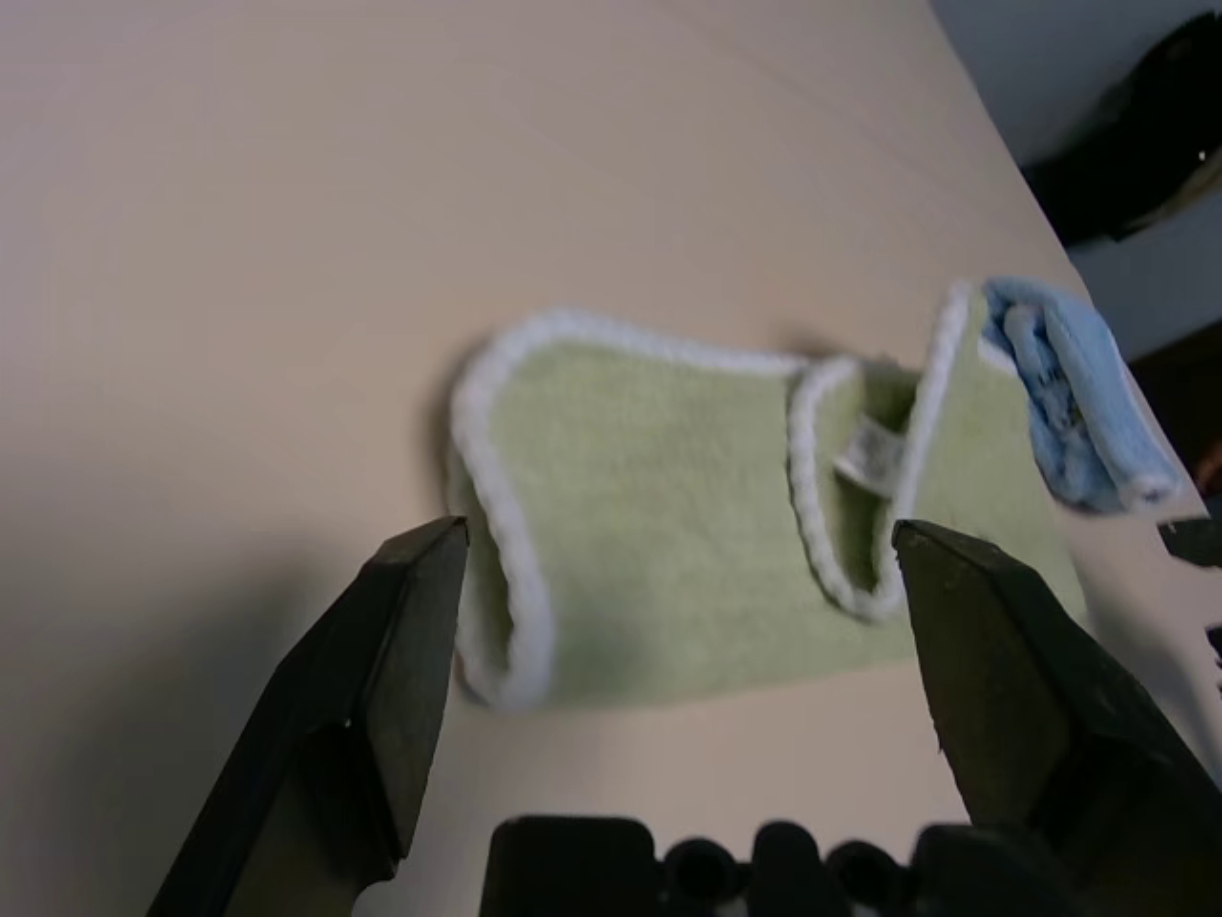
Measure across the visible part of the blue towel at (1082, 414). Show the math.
Real span ≈ 16.4 cm
Endpoints: (1014, 278), (1130, 510)
Span in the image = √((1130 − 1014)² + (510 − 278)²) = 259 px
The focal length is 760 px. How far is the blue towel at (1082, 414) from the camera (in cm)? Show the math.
Depth = focal length × real span / span in the image = 760 × 16.4 / 259 = 48.1 cm
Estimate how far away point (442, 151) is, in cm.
24.6
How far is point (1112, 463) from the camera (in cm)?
44.1
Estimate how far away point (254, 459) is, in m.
0.169
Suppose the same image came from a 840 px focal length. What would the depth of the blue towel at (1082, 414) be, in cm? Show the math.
Depth = focal length × real span / span in the image = 840 × 16.4 / 259 = 53.2 cm
